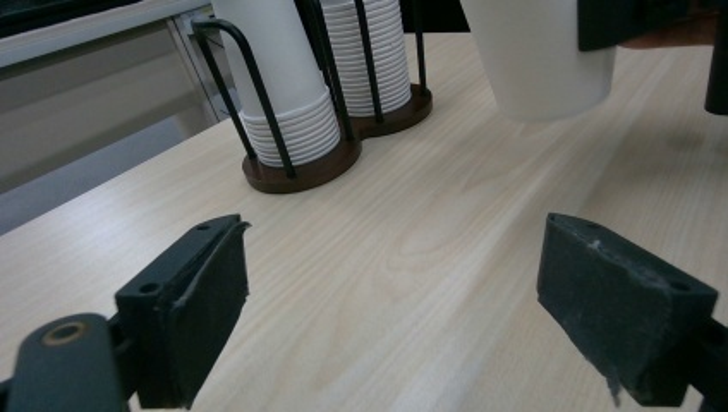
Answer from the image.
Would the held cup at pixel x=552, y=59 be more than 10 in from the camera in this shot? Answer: No.
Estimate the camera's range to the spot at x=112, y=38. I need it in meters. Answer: 1.27 m.
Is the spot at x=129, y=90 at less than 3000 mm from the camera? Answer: Yes.
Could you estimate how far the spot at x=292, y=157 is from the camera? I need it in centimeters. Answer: 30 cm.
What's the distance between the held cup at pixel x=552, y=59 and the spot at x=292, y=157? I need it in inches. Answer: 8 in.
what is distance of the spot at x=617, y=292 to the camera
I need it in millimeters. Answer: 67 mm.
